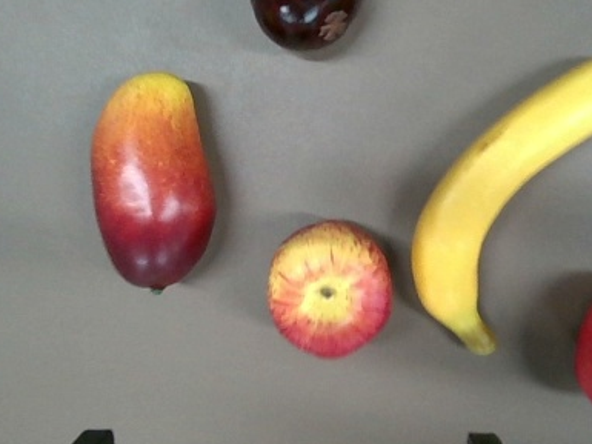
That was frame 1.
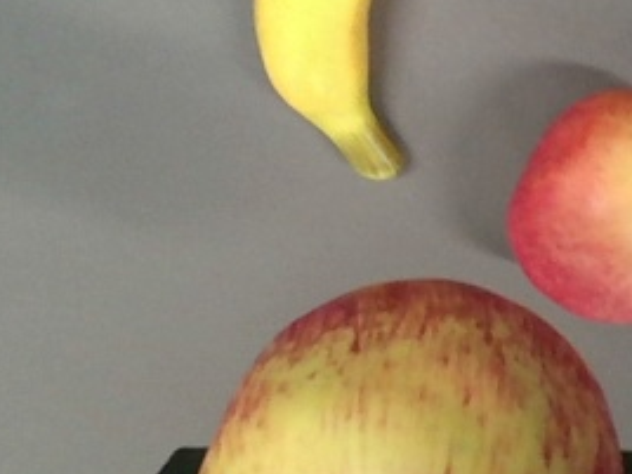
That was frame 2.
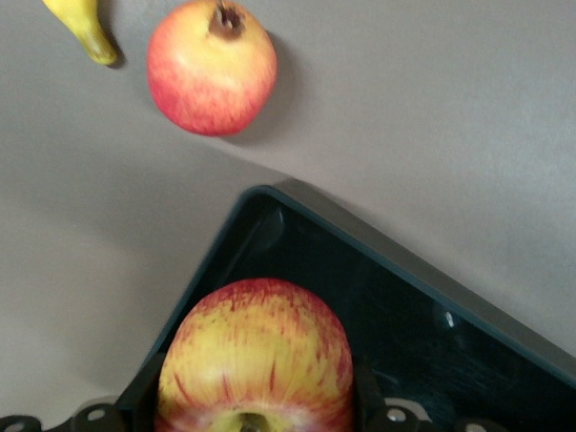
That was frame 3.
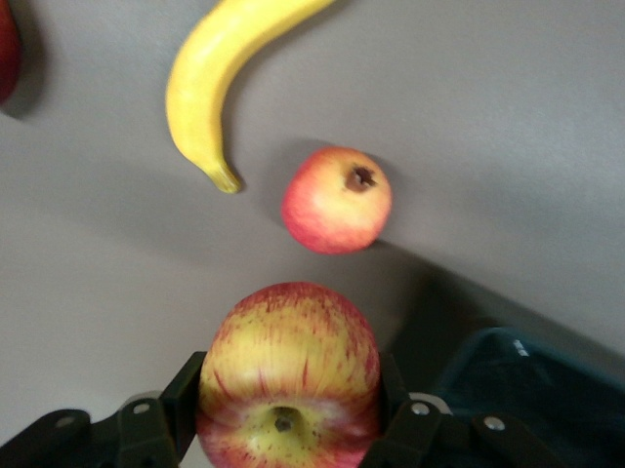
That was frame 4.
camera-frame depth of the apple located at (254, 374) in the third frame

Approx. 0.115 m

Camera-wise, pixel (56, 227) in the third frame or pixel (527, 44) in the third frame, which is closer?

Pixel (527, 44) in the third frame

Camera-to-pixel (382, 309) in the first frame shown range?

Approx. 0.313 m

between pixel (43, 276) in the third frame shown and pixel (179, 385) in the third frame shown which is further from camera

Pixel (43, 276) in the third frame shown

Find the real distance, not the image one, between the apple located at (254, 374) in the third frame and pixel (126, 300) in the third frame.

Approx. 0.267 m

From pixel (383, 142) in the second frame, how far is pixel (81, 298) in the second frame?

Approx. 0.147 m

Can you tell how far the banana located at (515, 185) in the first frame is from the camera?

Approx. 0.320 m

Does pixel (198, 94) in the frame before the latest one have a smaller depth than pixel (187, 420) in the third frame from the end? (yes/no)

Yes

